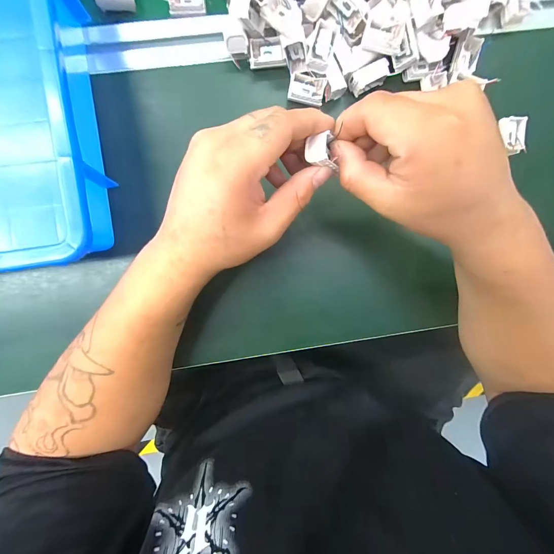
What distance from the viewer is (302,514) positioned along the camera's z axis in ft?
0.690

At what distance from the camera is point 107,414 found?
0.742ft

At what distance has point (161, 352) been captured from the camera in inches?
9.48

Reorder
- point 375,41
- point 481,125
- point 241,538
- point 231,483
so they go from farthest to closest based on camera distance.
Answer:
1. point 375,41
2. point 231,483
3. point 241,538
4. point 481,125

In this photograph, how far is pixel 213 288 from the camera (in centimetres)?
32.7

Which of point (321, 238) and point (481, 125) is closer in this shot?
point (481, 125)

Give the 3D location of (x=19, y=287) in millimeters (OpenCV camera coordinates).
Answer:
(-257, 11, 287)

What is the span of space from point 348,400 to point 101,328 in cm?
27.7

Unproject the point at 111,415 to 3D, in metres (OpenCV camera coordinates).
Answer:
(-0.132, 0.110, 0.228)

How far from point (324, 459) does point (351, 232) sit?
23.9cm

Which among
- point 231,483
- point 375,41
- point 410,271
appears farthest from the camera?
point 410,271

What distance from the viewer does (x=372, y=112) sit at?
0.165m

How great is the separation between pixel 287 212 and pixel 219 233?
4.9cm

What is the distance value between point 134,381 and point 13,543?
0.110 metres

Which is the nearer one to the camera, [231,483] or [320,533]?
[320,533]

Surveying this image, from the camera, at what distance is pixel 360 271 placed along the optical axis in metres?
0.350

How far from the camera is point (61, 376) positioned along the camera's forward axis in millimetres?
223

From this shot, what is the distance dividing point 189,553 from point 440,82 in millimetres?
437

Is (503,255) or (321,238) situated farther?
(321,238)

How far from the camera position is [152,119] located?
330 mm

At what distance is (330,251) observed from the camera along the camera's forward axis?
350mm

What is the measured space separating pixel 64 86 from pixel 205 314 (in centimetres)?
22.2

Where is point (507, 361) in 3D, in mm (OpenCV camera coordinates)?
(204, 75, 254)
